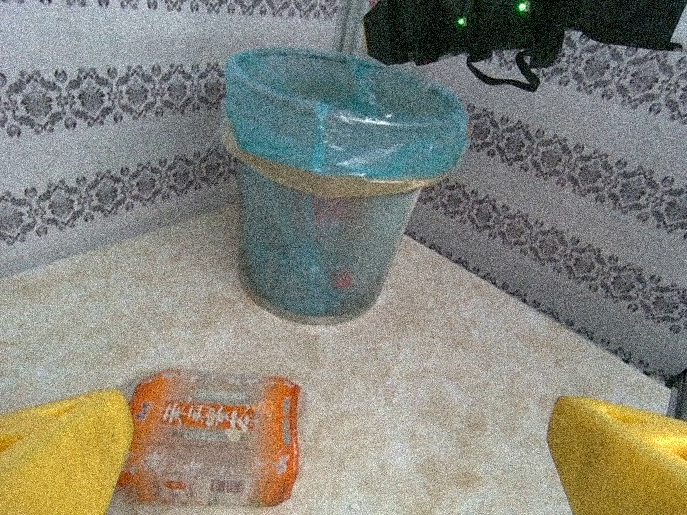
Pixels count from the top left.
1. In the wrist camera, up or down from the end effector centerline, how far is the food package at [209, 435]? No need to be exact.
According to the wrist camera, the food package at [209, 435] sits relative to the claw's center line at 20 cm down.
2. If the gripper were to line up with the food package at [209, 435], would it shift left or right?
The food package at [209, 435] lies to the gripper's left.
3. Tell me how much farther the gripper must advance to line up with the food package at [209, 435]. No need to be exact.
The forward offset of the food package at [209, 435] from the gripper's fingertips along the tool axis is 17 cm.
